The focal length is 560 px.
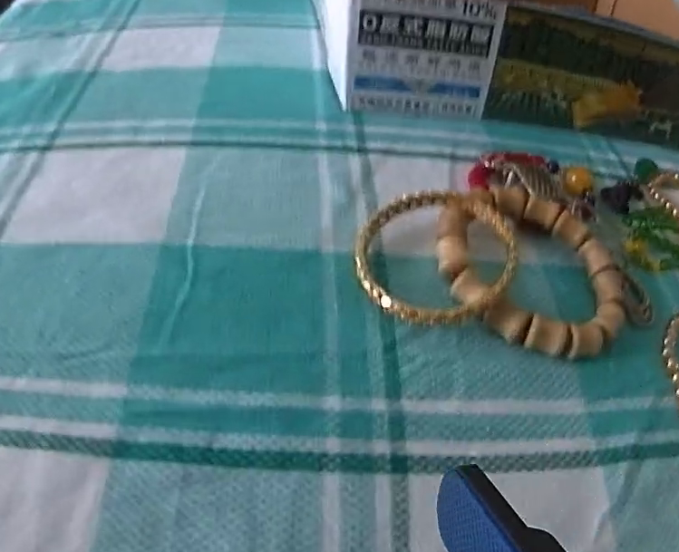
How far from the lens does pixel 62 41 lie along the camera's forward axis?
37.6 centimetres

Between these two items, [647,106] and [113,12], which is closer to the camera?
[647,106]

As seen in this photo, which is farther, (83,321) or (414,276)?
(414,276)

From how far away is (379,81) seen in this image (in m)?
0.309

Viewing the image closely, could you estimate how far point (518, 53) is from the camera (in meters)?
0.299

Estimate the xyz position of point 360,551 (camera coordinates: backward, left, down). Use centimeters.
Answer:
(-15.3, -1.0, 8.1)

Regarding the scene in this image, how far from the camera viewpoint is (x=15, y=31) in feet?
1.296

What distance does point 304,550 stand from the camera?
15.1 cm

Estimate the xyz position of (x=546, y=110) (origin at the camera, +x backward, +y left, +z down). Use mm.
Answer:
(-330, -136, -104)

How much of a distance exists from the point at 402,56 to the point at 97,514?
27.1cm

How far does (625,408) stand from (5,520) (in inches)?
9.01

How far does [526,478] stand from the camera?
0.579ft

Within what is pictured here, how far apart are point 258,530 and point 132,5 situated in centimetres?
45.1

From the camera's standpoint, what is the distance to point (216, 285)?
0.217 meters

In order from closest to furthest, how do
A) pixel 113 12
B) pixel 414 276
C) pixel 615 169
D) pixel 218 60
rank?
1. pixel 414 276
2. pixel 615 169
3. pixel 218 60
4. pixel 113 12

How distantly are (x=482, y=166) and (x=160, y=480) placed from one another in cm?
22.0

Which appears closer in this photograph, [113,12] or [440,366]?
[440,366]

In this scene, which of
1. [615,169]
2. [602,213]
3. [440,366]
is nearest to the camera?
[440,366]

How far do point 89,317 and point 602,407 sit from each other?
0.669 ft

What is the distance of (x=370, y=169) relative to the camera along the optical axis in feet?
0.932

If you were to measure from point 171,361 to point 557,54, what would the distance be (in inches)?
10.85

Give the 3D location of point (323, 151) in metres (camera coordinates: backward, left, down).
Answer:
(-0.291, 0.007, -0.065)

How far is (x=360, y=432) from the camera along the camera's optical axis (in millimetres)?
180
